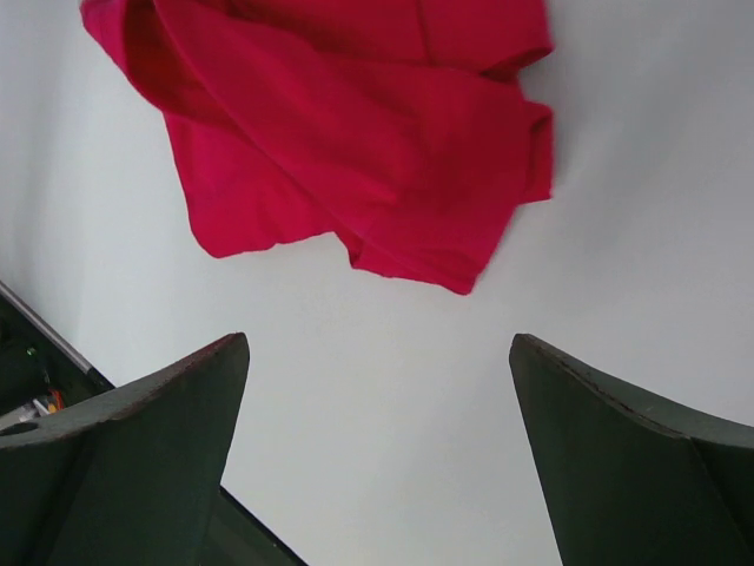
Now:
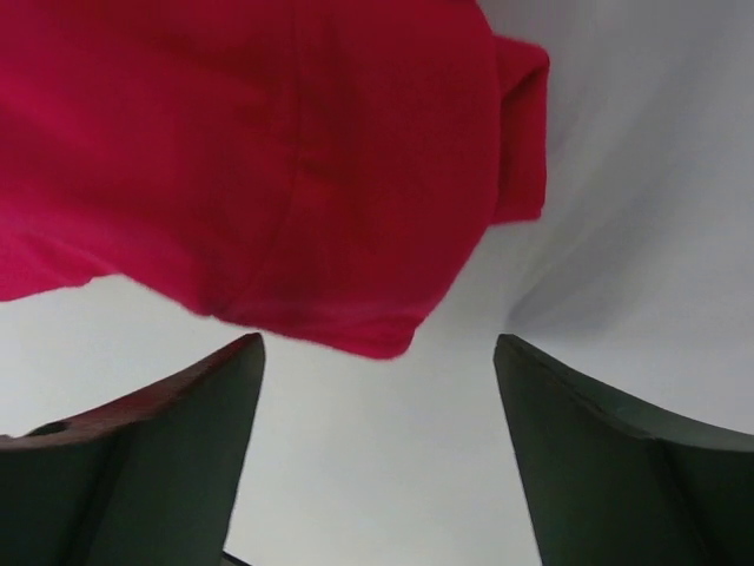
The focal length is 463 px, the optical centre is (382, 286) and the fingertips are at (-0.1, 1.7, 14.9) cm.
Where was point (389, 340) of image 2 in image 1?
[461, 276]
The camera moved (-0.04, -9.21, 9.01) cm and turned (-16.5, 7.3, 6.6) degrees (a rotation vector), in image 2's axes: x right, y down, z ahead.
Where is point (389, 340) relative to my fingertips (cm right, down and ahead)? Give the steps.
Match in image 1: (461, 276)
Lens distortion: small
Corrected for the turn = (461, 276) rotated by (16.5, -7.3, -6.6) degrees = (394, 133)
Disparity in y = 133 - 340 = -207 px
Pixels from centre = 133 - 286 = -153 px
Depth = (focal length * move down - pixels from centre * move ahead) / disparity = (463 * (-9.21) - (-153) * 9.01) / (-207) = (-4264.23 - (-1378.53)) / (-207) = -2885.7 / (-207) = 13.9 cm
Right of the camera = (x - centre x) * depth / focal length = (389 - 382) * 13.9 / 463 = 0.2 cm
Down from the camera = (y - centre y) * depth / focal length = (340 - 286) * 13.9 / 463 = 1.6 cm
Offset = (right, down, depth) - fingertips = (0.2, 1.6, 13.9) - (-0.1, 1.7, 14.9) = (0.3, -0.1, -1.0) cm
Between the fingers? yes
